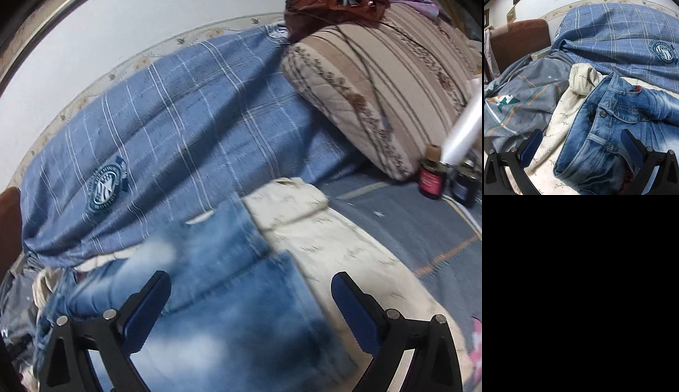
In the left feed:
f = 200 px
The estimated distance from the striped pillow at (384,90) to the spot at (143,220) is 535 millimeters.
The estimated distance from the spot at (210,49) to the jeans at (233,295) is 521 millimeters.
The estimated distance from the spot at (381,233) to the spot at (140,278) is 340 millimeters.
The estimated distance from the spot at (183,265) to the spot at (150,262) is 51 millimeters.
